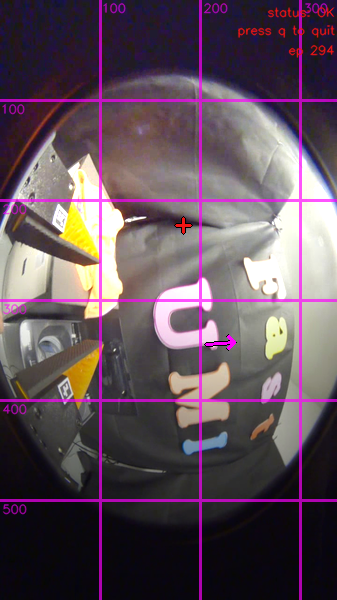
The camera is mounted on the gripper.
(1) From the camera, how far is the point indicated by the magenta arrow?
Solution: 608 millimetres
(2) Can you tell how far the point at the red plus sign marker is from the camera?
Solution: 714 millimetres
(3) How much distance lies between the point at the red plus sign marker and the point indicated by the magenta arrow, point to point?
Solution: 642 millimetres
